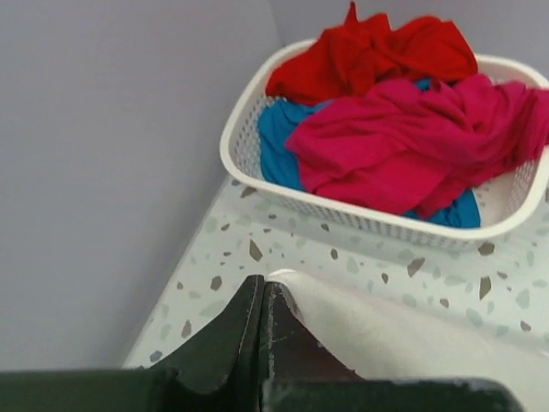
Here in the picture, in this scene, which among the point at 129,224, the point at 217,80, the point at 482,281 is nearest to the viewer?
the point at 482,281

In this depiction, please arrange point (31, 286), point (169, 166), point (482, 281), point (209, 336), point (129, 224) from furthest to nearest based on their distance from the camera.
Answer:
point (169, 166)
point (129, 224)
point (482, 281)
point (31, 286)
point (209, 336)

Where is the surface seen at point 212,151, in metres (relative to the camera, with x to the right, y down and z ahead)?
(-0.089, -0.078, 0.617)

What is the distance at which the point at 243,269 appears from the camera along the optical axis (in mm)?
524

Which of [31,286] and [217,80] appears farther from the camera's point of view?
[217,80]

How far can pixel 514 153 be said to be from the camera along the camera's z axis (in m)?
0.452

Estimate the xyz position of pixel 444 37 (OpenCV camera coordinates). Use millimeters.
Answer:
(197, -194, 486)

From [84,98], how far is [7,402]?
432 mm

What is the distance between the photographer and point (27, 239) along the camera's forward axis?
39.7 centimetres

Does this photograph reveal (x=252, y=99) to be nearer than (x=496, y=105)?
No

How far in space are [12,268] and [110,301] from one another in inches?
5.42

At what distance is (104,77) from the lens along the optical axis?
16.85 inches

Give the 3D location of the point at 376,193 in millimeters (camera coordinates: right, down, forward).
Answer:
(104, -12, 432)

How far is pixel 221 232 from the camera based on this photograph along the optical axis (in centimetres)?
56.1

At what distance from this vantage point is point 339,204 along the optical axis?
435mm

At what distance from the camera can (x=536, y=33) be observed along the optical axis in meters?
0.510

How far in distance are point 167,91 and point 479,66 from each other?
370 mm

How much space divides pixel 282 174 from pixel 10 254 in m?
0.300

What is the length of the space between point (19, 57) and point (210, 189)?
0.983ft

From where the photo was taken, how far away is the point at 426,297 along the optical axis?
451mm

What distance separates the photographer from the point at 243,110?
546 millimetres

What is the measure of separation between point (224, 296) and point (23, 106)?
0.939 feet

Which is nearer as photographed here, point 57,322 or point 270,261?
point 57,322
